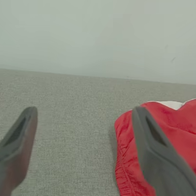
The spot at pixel (146, 44) or the spot at pixel (145, 192): which one is nearer the camera?
The spot at pixel (145, 192).
Of the spot at pixel (111, 177) and the spot at pixel (9, 2), which sits deeper in the scene?
The spot at pixel (9, 2).
Camera distance of the spot at pixel (189, 119)? Answer in cm.
36 cm.
Checking: how far is the spot at pixel (148, 147) from my camera right now? Answer in cm.
8 cm.
depth of the spot at pixel (142, 126)
Answer in cm.
9 cm.
Measure the straight-line distance from the spot at pixel (142, 126) to the spot at pixel (145, 192). Answer in cm.
19 cm.
Measure the spot at pixel (111, 177) to the spot at pixel (146, 44), straight line. Answer in cm.
44 cm.
